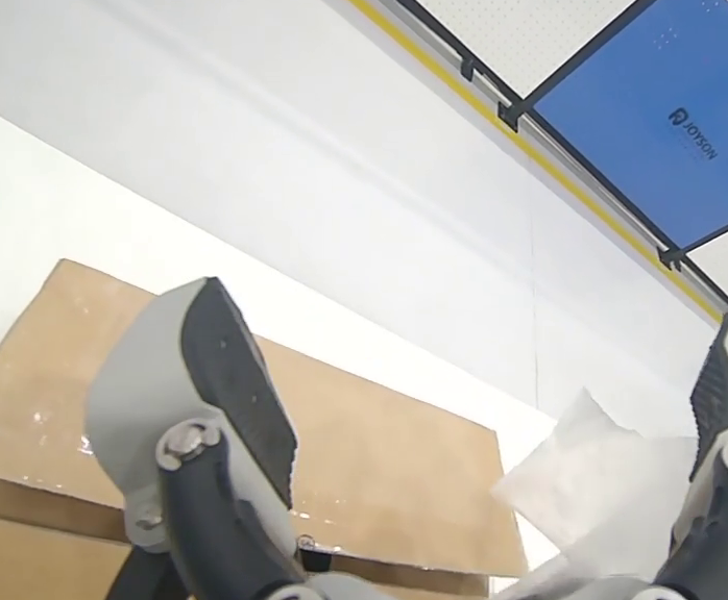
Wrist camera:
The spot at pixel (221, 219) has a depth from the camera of one hundred twenty-eight centimetres.
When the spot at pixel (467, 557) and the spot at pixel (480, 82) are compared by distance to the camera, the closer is the spot at pixel (467, 557).
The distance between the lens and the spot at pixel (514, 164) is two hundred twenty-four centimetres.
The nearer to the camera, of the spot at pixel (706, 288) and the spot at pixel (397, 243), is the spot at pixel (397, 243).
